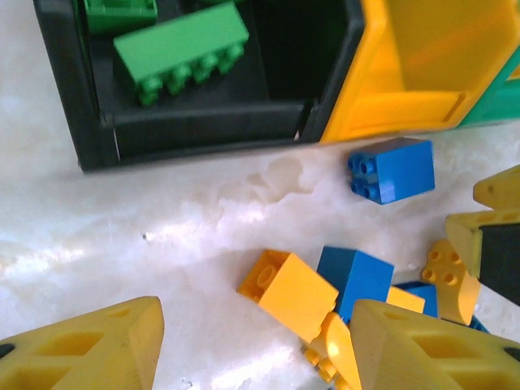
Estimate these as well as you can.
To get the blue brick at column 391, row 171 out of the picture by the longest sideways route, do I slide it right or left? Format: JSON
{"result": "left"}
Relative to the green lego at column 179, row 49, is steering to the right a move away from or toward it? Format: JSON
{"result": "away from"}
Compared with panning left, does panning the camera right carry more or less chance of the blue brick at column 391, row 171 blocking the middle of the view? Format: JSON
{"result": "more"}
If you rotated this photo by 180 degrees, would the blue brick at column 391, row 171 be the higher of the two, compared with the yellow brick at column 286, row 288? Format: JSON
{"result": "no"}
